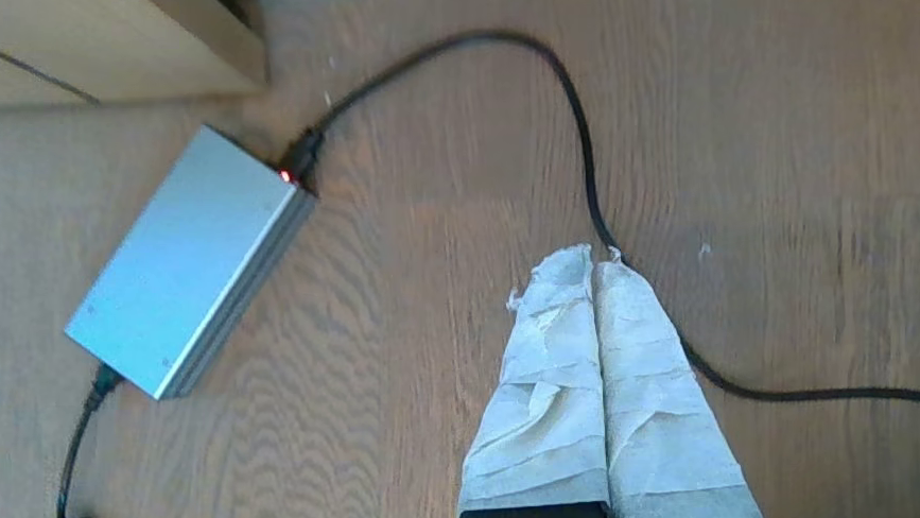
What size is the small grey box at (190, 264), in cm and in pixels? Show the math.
Real size ~ 21.8 cm
Endpoints: (119, 371), (259, 161)
Size in pixels = sqrt((259 - 119)**2 + (371 - 161)**2) = 252 px
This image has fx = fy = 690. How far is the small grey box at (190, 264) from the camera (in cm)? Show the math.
Depth = focal length * real size / size in pixels = 690 * 21.8 / 252 = 59.7 cm
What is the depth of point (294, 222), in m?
0.621
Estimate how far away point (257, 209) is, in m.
0.586
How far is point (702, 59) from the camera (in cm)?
62.4
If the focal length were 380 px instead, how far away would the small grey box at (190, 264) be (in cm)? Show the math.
Depth = focal length * real size / size in pixels = 380 * 21.8 / 252 = 32.9 cm
